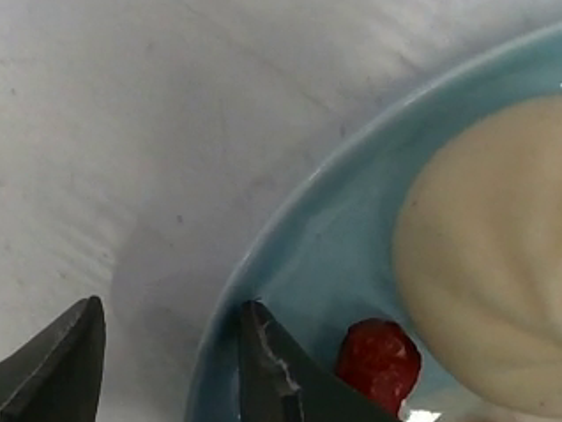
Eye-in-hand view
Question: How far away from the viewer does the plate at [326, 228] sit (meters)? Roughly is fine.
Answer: 0.15 meters.

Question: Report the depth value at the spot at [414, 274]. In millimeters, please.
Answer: 137 millimeters.

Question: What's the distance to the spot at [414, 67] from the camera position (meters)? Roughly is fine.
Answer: 0.15 meters.

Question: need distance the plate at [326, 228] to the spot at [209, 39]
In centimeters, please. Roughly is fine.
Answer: 5 centimeters.

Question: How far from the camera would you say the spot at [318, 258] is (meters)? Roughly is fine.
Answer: 0.15 meters.

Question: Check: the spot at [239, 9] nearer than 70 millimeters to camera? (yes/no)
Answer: No.

